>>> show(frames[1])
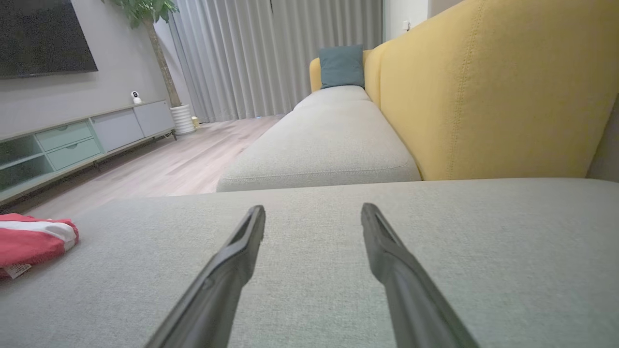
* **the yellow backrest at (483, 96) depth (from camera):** 16.6 in.
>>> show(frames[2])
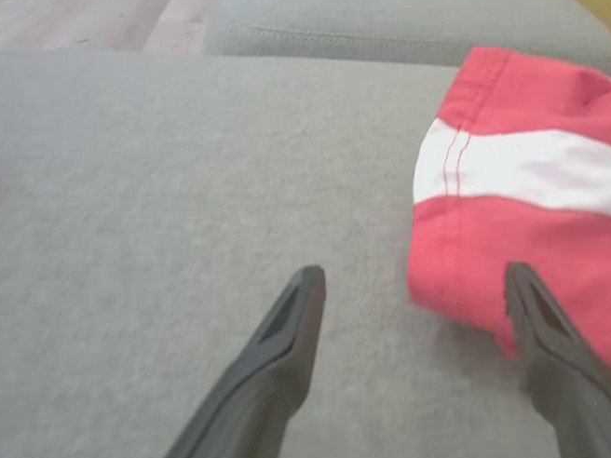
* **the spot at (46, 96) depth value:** 11.8 in.
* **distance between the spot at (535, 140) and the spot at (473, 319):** 3.0 in.
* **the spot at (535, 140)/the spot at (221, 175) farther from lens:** The spot at (221, 175).
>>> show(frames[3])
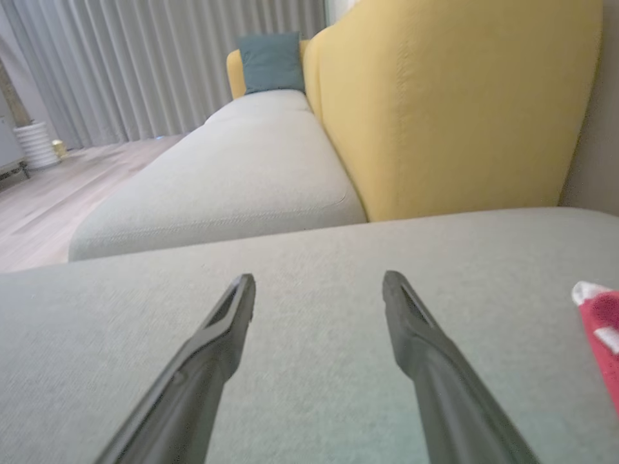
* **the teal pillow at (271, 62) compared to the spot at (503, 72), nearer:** The spot at (503, 72).
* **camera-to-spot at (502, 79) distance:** 16.5 in.
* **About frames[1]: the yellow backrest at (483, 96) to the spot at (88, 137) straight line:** 104.6 in.
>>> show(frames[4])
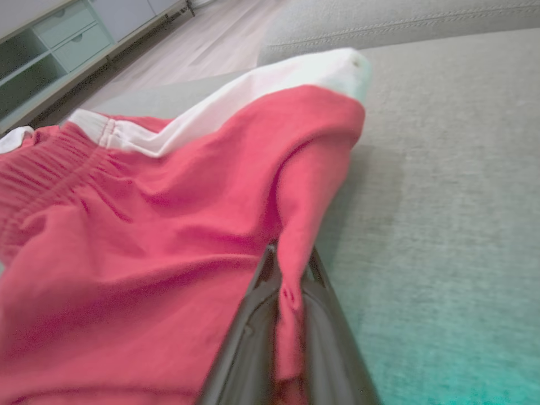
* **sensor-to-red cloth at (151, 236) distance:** 4.4 in.
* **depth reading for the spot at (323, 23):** 16.4 in.
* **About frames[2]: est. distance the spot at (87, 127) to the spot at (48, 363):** 5.8 in.
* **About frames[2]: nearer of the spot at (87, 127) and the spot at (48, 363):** The spot at (48, 363).
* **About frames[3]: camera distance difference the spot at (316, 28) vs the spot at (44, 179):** 29.3 in.
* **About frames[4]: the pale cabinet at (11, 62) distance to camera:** 67.5 in.
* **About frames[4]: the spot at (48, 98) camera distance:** 69.1 in.
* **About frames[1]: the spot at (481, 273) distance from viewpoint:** 8.3 in.
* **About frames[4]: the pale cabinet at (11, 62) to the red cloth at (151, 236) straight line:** 92.0 in.
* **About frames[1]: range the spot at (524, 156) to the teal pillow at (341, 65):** 92.1 in.
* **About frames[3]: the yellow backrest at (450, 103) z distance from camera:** 17.0 in.
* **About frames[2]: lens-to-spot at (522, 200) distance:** 5.9 in.
